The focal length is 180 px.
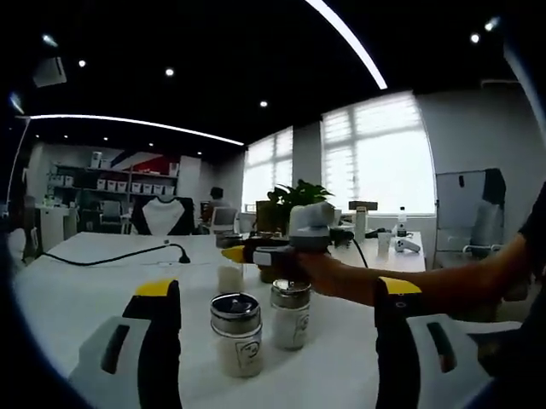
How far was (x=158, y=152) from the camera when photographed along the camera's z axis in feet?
13.784

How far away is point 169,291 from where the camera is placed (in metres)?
0.079

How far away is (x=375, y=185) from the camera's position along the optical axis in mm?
2165

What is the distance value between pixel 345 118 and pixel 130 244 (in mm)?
3039

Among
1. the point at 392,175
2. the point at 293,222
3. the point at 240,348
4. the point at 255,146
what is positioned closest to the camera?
the point at 240,348

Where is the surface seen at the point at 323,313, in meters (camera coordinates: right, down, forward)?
(0.075, 0.184, 0.251)

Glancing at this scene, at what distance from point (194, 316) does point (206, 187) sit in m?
5.325

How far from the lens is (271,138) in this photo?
12.571ft

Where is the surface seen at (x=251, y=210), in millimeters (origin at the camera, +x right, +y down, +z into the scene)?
(-637, 179, 4142)

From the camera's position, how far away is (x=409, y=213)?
179.8cm

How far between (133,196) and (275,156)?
3.705m

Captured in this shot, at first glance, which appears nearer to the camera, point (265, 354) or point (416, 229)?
point (265, 354)

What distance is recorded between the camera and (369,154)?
2235 mm

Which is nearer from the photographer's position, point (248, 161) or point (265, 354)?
point (265, 354)

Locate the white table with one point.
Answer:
(77, 281)

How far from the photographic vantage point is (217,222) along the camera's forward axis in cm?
243.6

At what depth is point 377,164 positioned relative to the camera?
7.064 feet

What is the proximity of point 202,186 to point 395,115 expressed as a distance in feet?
16.506
